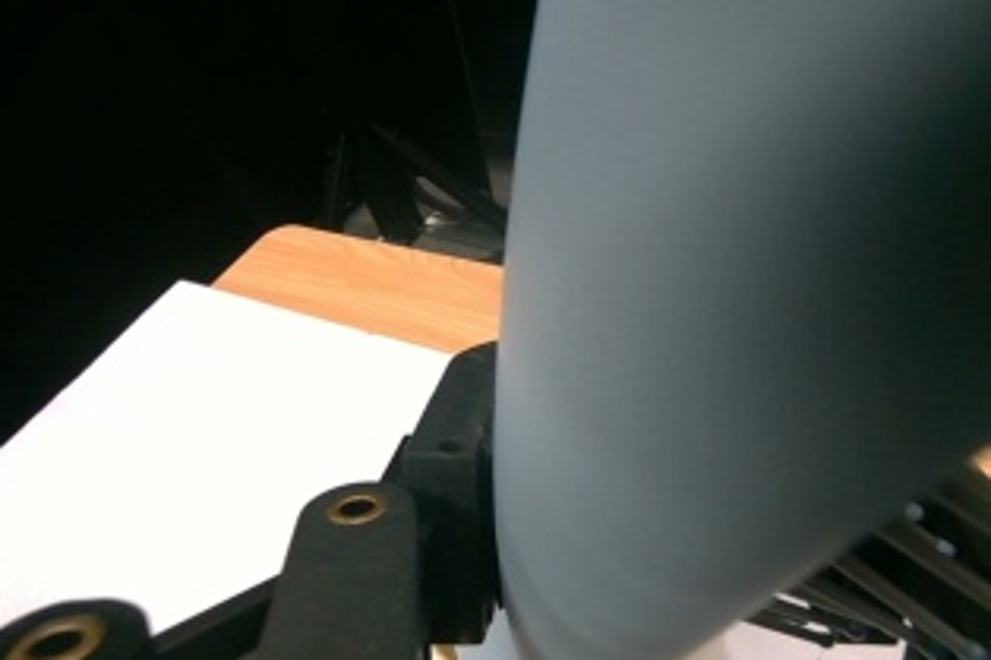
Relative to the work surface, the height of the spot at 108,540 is 0 centimeters.
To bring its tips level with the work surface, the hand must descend 21 centimeters.
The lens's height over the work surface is 30 centimeters.
